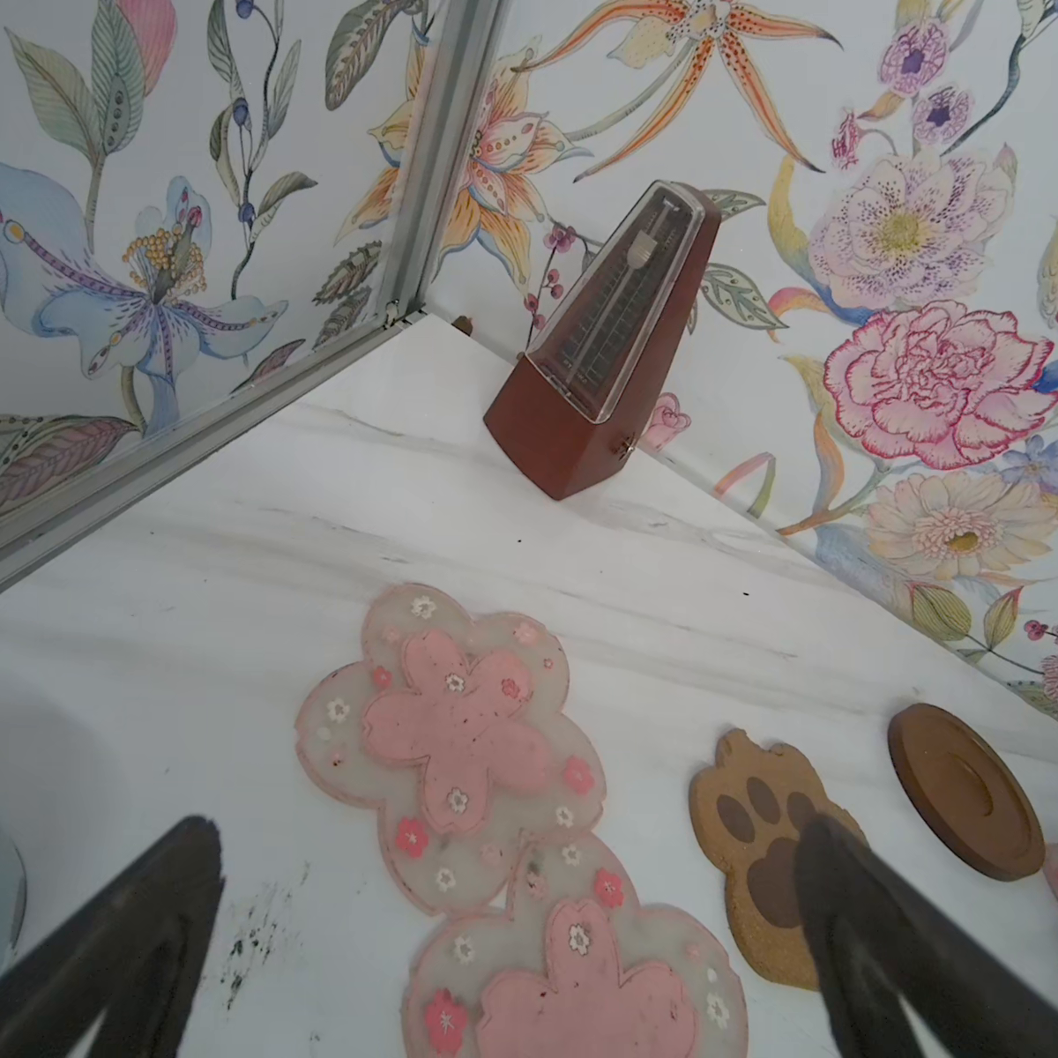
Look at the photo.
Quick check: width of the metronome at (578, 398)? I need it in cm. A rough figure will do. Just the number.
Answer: 9
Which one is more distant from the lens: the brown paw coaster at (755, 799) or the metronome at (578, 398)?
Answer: metronome
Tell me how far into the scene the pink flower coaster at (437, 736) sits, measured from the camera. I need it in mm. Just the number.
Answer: 294
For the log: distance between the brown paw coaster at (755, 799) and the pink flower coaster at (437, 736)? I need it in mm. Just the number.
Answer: 187
